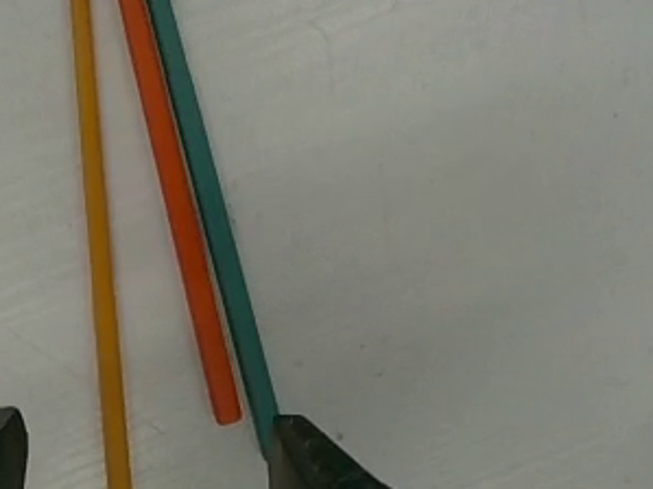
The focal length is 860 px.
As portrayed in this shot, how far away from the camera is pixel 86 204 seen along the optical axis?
19.9 centimetres

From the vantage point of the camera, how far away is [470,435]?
24.5cm

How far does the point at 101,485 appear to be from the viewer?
21.2cm

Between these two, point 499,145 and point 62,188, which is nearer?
point 62,188

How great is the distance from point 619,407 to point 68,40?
18.3 centimetres

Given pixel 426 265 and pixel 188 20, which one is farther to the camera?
pixel 426 265

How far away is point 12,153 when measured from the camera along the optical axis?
19.2 centimetres

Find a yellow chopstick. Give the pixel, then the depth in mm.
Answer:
(103, 297), 203 mm

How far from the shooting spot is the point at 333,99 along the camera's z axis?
216mm

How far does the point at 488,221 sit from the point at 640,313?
56 mm

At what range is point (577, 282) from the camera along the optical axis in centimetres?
24.7

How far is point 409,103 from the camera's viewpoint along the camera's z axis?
222 millimetres

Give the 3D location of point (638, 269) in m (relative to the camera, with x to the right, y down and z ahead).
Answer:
(0.085, 0.008, 0.252)

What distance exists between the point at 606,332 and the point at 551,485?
4.7 centimetres

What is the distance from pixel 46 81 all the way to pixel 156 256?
1.91 inches

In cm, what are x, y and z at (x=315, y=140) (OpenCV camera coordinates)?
(-0.3, -2.5, 21.6)

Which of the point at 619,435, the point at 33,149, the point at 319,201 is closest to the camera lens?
the point at 33,149

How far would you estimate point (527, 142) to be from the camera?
235 mm
